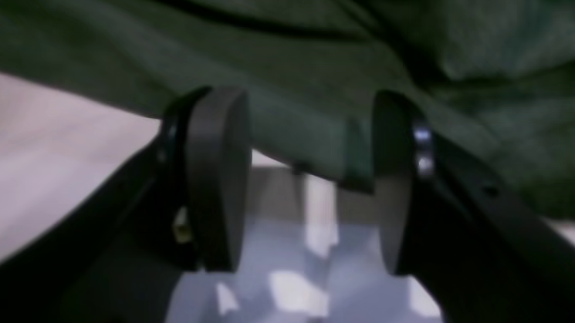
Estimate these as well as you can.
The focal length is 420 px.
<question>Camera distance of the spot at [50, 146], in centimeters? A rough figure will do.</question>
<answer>The z-distance from the camera to the spot at [50, 146] is 15cm.</answer>
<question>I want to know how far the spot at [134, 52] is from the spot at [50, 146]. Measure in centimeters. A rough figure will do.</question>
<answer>A straight line from the spot at [134, 52] to the spot at [50, 146] would be 5cm long.</answer>
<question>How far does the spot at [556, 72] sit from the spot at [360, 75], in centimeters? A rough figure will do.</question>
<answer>The distance separating the spot at [360, 75] and the spot at [556, 72] is roughly 7cm.</answer>
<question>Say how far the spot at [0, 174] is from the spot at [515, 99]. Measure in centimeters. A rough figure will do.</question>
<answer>Going straight from the spot at [0, 174] to the spot at [515, 99] covers 19cm.</answer>
